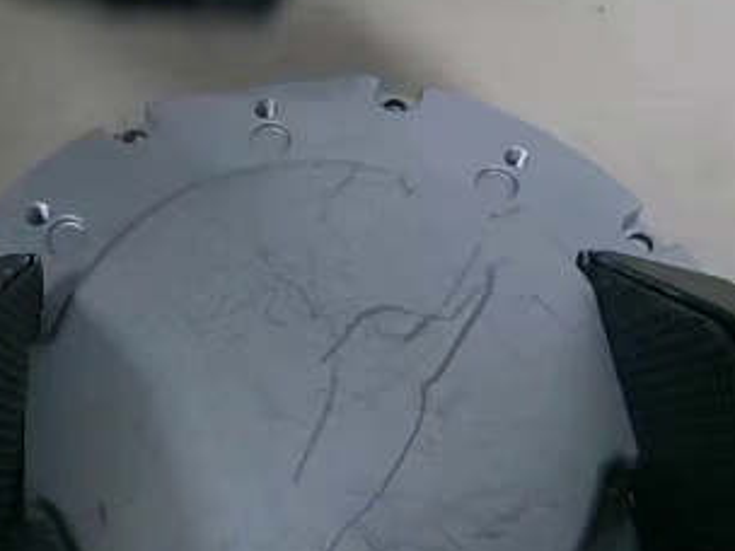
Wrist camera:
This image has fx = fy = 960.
Which has the larger depth value, the lid near 344,399 or the surface at 530,37?
Answer: The surface at 530,37.
Of the two, the surface at 259,496 and the surface at 388,51, which one is farther back?
Answer: The surface at 388,51.
How far off is the surface at 344,269 from whoever took this picture?
Answer: 9.8 cm.
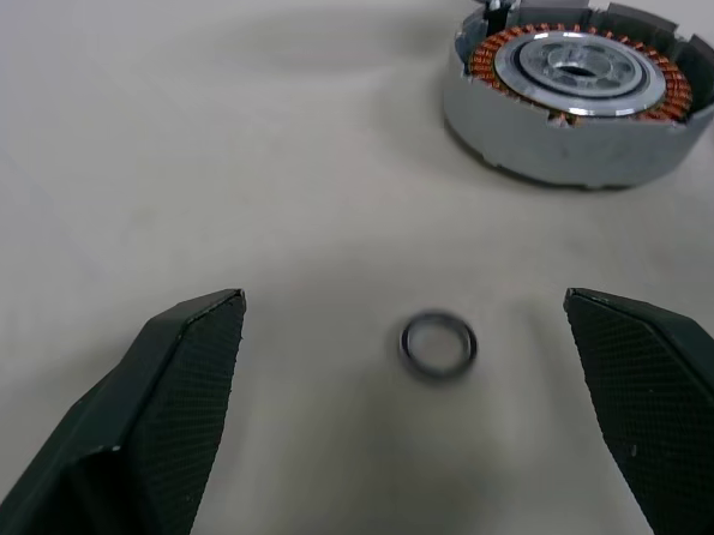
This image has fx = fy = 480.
Which has the larger depth value, the surface at 379,360 or the surface at 635,442?
Answer: The surface at 379,360.
Of the two, the surface at 384,199 and the surface at 647,47, which one is farther back?
Answer: The surface at 647,47.
How far off is the surface at 457,181 from whoever took this picture?
Answer: 16.6 cm.
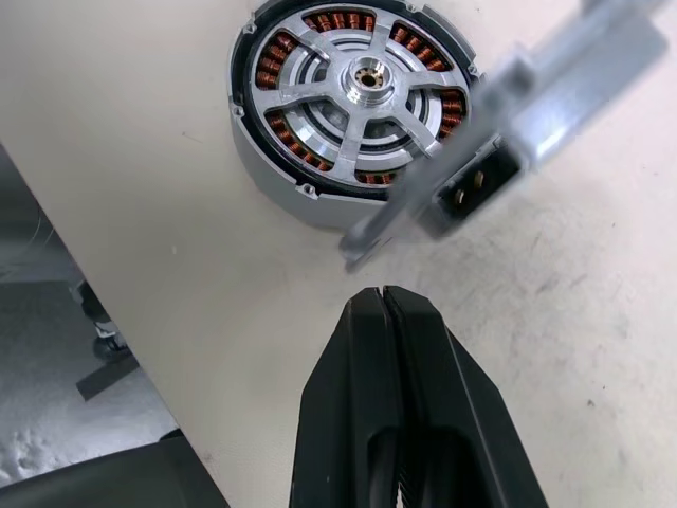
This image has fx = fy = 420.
Which has the larger depth value, the surface at 573,271 or the surface at 406,75?
Answer: The surface at 573,271.
Of the two, the surface at 616,256 and the rotor near 360,94, which one is farther back?
Answer: The surface at 616,256.
How far off is the surface at 299,133 from whoever took this picture?
Answer: 14.4 cm.
